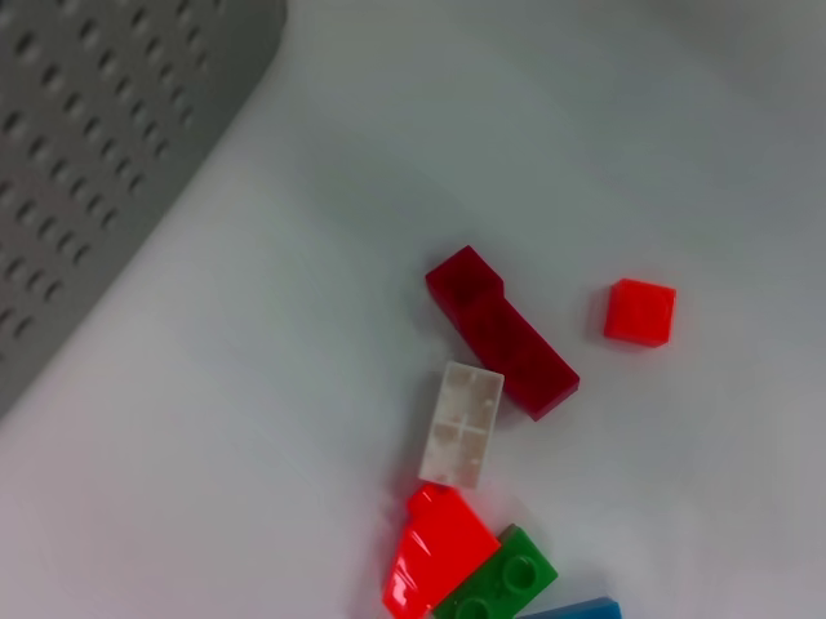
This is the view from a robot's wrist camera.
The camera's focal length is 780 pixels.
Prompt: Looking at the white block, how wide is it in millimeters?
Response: 16 mm

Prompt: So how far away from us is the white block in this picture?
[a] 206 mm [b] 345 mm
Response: a

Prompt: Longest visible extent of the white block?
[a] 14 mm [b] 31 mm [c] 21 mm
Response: b

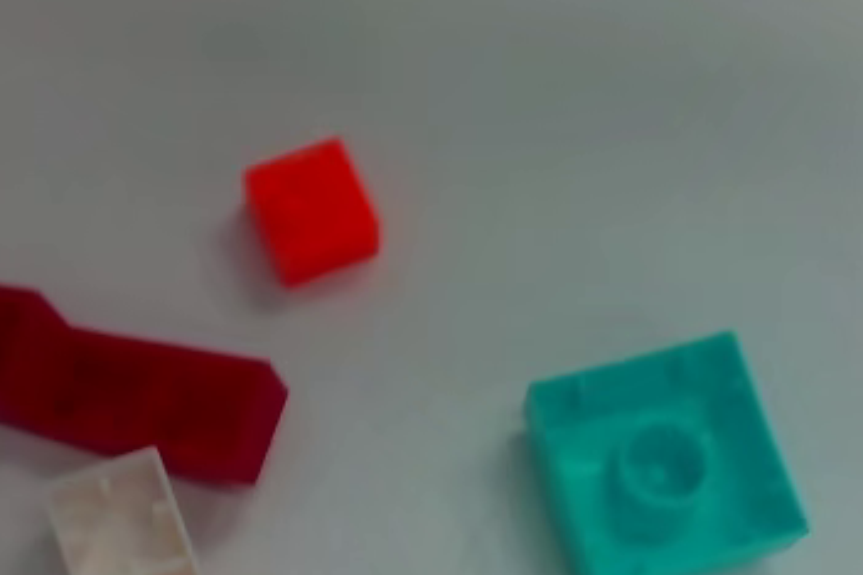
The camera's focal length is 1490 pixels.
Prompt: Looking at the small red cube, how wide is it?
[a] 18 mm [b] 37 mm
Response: a

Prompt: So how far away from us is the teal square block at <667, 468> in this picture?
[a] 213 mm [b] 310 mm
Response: a

